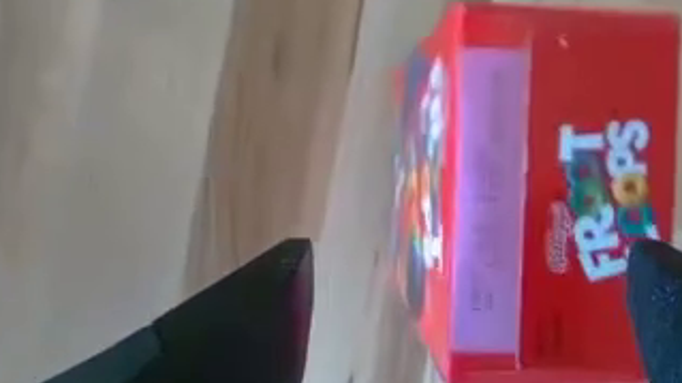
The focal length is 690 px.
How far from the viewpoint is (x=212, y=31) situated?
239 mm

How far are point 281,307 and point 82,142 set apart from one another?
0.175m

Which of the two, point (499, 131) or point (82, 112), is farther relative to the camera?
point (82, 112)

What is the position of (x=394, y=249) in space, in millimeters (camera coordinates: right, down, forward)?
(19, 20, 243)

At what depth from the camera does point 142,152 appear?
0.241m

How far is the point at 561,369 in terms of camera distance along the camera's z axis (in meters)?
0.123

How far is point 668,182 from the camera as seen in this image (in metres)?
0.120

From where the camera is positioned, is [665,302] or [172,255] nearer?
[665,302]

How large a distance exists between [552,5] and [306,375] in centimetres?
15.6

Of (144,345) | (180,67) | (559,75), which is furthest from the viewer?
(180,67)

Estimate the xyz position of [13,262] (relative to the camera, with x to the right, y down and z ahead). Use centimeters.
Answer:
(-10.7, 2.3, 24.3)

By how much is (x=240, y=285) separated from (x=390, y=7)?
0.560 ft

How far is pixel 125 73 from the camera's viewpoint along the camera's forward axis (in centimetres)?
24.0

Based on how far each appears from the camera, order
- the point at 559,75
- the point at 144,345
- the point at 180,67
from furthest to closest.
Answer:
1. the point at 180,67
2. the point at 559,75
3. the point at 144,345

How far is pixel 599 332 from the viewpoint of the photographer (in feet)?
0.401

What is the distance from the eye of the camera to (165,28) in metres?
0.239

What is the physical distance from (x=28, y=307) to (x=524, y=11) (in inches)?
7.74

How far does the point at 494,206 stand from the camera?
12.1cm

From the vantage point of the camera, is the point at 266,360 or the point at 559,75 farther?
the point at 559,75

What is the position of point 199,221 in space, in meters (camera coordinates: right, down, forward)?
(-0.047, 0.010, 0.242)

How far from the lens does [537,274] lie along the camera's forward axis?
0.398 ft

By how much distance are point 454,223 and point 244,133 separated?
13.2 cm

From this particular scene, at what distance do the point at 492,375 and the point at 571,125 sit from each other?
4.7 cm
